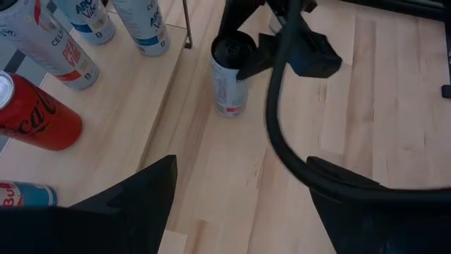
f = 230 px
Input: How would the gripper need to translate, in its own coordinates, for its tips to touch the blue can at [21, 194]?
Output: It's 24.3 cm left, 10.1 cm down and 11.7 cm forward.
Input: How would the gripper need to translate, in its own coordinates, for its tips to touch the white-and-blue canned beverage at [138, 11]?
Output: It's 12.7 cm left, 9.9 cm up and 23.5 cm forward.
Input: Does aligning the hand with the red can at [39, 122] involve moving right?
Output: no
